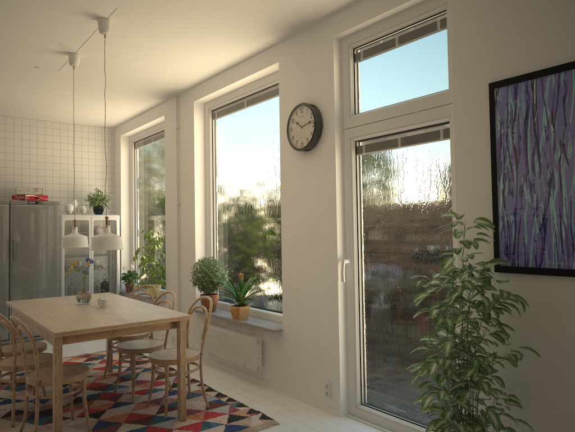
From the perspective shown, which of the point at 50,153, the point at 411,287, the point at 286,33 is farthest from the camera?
the point at 50,153

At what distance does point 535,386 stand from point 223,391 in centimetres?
254

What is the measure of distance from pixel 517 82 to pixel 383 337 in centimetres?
181

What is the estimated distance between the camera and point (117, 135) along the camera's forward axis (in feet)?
24.1

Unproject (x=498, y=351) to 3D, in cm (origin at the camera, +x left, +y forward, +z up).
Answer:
(-111, 261, -73)

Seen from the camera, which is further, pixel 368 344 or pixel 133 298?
pixel 133 298

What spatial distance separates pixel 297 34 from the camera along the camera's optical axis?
13.0 feet

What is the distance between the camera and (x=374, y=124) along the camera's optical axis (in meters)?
3.42

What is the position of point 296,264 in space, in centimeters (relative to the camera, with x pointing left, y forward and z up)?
(-7, 397, -42)

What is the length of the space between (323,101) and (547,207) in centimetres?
184

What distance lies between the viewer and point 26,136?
6725 millimetres

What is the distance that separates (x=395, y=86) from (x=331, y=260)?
4.23 feet

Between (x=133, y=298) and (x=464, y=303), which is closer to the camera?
(x=464, y=303)

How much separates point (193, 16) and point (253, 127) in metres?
1.37

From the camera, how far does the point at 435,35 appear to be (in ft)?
10.1

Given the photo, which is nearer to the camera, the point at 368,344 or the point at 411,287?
the point at 411,287

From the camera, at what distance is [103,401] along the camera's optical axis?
3933 millimetres

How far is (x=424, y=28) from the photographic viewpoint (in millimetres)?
3144

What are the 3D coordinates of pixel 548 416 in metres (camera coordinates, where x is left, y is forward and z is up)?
(-1.26, 2.41, -0.99)

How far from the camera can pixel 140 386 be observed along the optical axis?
4.33 meters

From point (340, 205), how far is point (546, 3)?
1.77 m

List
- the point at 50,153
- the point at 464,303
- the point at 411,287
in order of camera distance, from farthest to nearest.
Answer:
the point at 50,153 → the point at 411,287 → the point at 464,303

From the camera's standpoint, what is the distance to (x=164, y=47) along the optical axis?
4210mm
